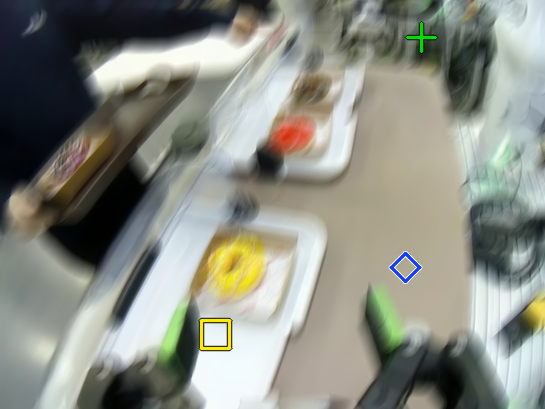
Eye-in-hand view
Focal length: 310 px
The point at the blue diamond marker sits 17.7 inches from the camera.
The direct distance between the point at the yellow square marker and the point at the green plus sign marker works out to 114.8 inches.
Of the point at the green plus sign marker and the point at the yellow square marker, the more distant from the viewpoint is the point at the green plus sign marker.
